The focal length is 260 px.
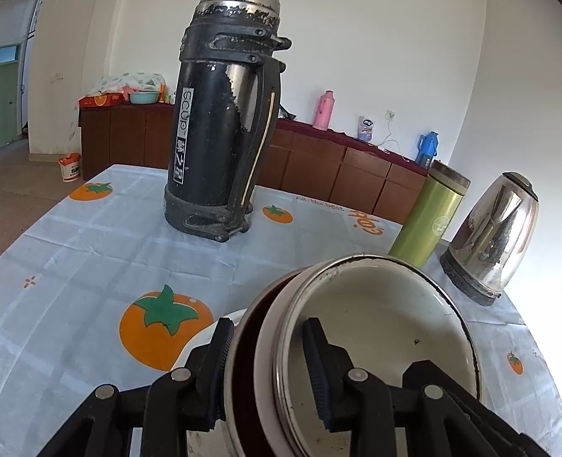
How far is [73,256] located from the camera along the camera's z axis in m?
0.237

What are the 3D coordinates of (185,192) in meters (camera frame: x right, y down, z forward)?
(-0.118, -0.047, 0.306)

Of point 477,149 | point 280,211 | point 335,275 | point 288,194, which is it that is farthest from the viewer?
point 477,149

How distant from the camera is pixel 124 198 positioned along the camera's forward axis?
372 millimetres

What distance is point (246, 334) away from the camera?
0.279 feet

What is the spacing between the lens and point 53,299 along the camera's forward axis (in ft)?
0.588

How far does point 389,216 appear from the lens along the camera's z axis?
7.017 ft

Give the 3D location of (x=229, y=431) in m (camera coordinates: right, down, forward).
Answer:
(-0.014, 0.056, 0.055)

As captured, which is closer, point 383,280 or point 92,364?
point 383,280

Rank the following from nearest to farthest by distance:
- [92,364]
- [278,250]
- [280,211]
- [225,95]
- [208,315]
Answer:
[92,364] < [208,315] < [225,95] < [278,250] < [280,211]

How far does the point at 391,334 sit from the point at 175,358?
0.165 metres

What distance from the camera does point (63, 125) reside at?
205.8cm

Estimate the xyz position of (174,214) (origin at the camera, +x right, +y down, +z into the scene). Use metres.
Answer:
(-0.140, -0.020, 0.324)

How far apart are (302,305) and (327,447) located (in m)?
0.073

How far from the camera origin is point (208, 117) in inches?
10.27

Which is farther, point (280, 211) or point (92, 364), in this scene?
point (280, 211)

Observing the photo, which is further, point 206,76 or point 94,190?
point 94,190

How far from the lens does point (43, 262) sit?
212mm

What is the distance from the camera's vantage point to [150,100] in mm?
1866

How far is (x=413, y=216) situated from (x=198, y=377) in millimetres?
338

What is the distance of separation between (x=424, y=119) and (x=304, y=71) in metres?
1.193

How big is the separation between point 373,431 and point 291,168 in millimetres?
2010

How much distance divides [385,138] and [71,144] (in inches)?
123.41
